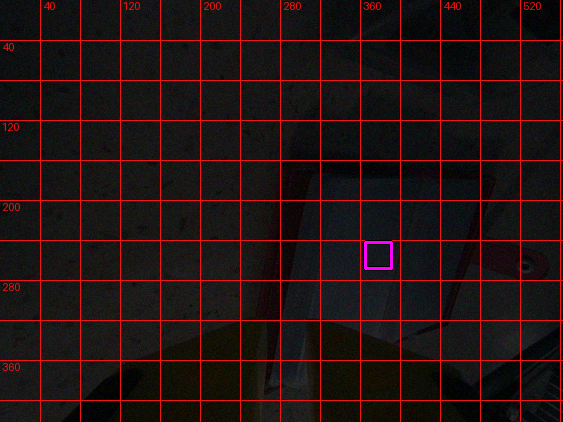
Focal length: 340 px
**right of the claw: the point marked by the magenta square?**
Yes.

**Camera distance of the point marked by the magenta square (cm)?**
15.3

